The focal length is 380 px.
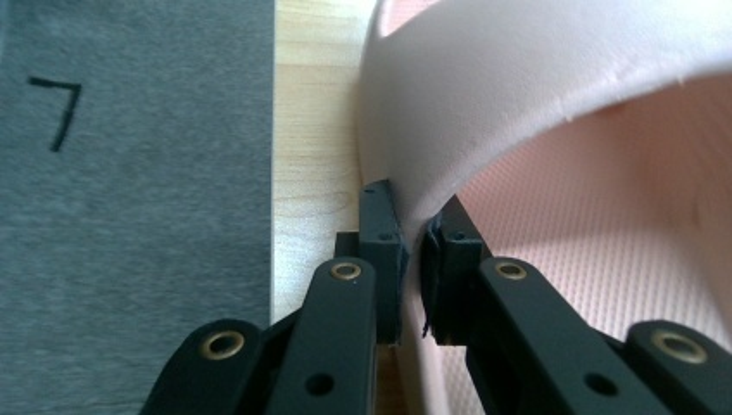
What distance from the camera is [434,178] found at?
86mm

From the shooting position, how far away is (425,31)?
0.347 ft

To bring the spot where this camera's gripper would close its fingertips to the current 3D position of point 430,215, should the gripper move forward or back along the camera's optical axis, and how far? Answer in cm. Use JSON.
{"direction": "back", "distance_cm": 2.5}

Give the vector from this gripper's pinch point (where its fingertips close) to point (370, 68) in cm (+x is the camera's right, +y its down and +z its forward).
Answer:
(-0.8, -5.8, 2.4)

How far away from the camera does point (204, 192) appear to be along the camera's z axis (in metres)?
0.794

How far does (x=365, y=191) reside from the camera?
0.100 metres

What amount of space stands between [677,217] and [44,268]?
905mm

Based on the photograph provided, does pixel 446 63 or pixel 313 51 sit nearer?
pixel 446 63

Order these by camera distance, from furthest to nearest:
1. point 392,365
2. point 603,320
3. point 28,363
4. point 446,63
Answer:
point 28,363
point 603,320
point 392,365
point 446,63

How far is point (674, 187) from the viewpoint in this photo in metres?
0.175

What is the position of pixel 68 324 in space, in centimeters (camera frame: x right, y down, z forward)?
(-53.4, 20.9, 66.6)

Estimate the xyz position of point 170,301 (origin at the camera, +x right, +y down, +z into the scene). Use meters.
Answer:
(-0.375, 0.179, 0.713)

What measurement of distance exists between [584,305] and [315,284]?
0.132 metres

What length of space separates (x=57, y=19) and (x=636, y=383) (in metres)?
1.179

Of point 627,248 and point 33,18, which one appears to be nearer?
point 627,248

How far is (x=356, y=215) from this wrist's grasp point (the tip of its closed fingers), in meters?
0.037

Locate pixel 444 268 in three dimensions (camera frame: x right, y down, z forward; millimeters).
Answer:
(17, 13, 81)

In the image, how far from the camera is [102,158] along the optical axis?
0.771m

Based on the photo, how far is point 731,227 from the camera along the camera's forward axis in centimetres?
15.7

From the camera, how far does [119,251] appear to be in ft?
2.370

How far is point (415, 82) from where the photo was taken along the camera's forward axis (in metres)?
0.100

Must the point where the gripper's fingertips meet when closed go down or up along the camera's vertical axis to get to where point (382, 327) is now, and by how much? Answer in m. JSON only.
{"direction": "down", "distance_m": 0.019}

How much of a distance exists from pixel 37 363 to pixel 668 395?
34.57 inches

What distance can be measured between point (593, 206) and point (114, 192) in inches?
33.33

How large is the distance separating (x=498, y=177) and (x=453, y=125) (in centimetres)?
10.2

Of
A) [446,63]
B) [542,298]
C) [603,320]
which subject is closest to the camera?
[542,298]

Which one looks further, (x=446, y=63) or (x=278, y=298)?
(x=278, y=298)
